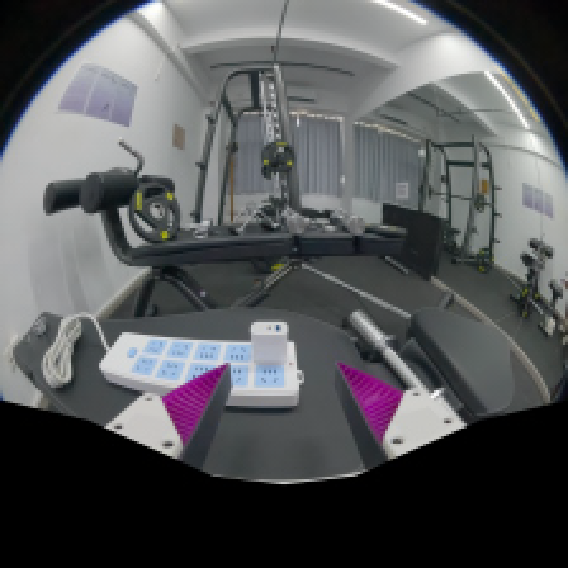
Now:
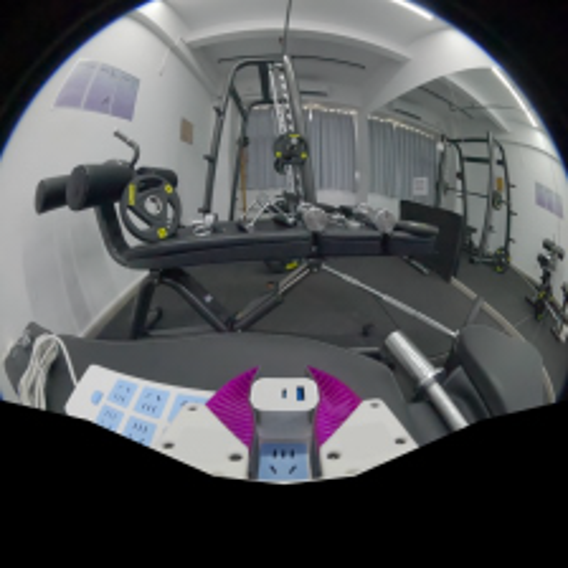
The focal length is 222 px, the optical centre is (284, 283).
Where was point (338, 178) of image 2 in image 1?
[324, 183]
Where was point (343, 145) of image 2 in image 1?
[329, 151]
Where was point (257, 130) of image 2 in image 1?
[246, 135]
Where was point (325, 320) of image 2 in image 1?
[308, 315]
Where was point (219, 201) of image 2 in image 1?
[208, 206]
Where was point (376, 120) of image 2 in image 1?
[362, 125]
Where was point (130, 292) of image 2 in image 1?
[127, 291]
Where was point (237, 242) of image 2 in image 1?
[229, 243]
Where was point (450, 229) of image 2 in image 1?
[429, 231]
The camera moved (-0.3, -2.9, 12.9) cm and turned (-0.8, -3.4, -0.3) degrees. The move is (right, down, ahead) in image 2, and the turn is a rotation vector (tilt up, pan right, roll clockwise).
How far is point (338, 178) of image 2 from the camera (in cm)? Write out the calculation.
In image 1: (324, 183)
Lens distortion: too large to triangulate
Depth by eye: about 403.0 cm
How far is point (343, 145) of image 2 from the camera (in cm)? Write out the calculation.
In image 1: (329, 151)
Lens distortion: too large to triangulate
Depth by eye: about 371.9 cm
